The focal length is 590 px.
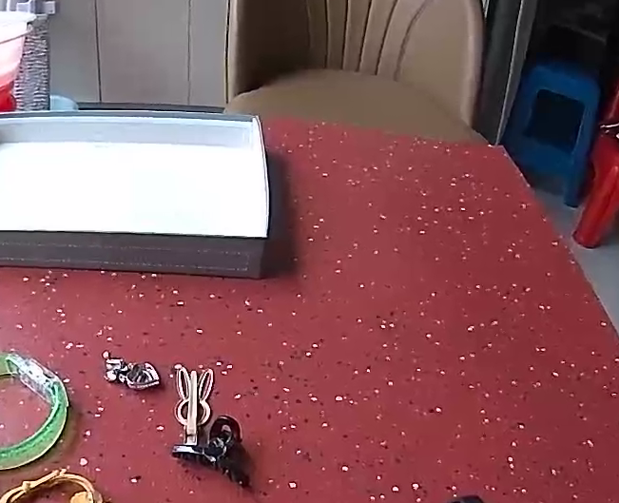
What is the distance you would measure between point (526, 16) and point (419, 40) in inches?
24.34

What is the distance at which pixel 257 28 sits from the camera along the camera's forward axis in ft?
3.404

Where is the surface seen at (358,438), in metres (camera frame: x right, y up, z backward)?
(0.030, -0.103, -0.315)

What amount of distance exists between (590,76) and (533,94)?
0.259 metres

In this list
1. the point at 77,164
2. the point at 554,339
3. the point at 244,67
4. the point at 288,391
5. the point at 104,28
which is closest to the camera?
the point at 288,391

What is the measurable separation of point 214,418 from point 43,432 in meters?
0.094

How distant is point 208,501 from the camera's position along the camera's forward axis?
26.6 centimetres

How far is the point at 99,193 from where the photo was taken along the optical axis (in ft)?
1.538

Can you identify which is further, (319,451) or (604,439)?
(604,439)

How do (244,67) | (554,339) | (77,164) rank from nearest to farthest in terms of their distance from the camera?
(554,339)
(77,164)
(244,67)

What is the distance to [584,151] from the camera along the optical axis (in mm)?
1766

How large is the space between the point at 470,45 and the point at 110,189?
0.842m

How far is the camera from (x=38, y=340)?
33.2 cm

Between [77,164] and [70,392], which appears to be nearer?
[70,392]

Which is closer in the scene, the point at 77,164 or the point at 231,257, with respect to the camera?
the point at 231,257

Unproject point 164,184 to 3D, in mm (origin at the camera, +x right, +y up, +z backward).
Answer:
(-124, 59, -495)

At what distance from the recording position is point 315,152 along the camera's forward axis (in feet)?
1.944

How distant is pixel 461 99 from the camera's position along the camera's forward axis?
3.601ft

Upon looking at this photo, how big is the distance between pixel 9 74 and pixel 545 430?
1.260m

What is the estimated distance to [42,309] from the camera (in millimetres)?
356

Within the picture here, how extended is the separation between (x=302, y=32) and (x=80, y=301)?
0.947m

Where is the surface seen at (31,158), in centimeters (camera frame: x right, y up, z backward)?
(-25.9, 9.6, -50.9)

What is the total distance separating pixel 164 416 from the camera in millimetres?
303
